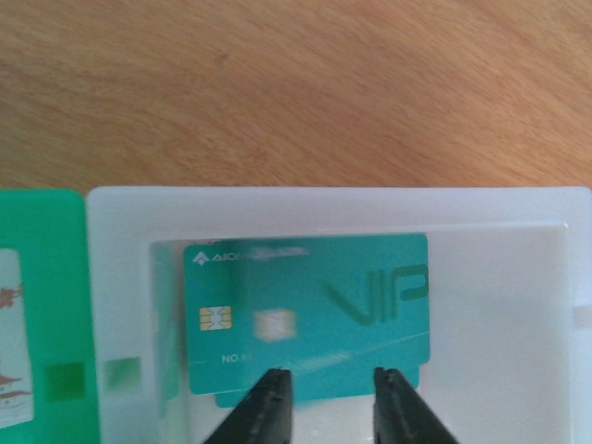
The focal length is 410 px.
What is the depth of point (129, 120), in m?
0.147
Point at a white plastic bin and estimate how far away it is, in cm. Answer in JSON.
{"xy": [502, 220], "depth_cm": 10.2}
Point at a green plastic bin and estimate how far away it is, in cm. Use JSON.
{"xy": [43, 313], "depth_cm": 7.4}
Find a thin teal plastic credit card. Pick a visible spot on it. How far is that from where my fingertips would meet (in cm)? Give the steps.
Where the fingertips would meet: at (333, 392), depth ≈ 9.5 cm
Thin teal plastic credit card: at (308, 313), depth ≈ 15.6 cm
Forward = object depth - fingertip depth = 15.6 - 9.5 = 6.1 cm
Right of the fingertips ≈ -0.9 cm
Down from the fingertips ≈ -0.9 cm
Distance = sqrt(forward^2 + right^2 + down^2) = sqrt(6.1^2 + (-0.9)^2 + (-0.9)^2) = 6.2 cm
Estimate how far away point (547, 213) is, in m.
0.105
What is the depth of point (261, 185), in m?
0.160
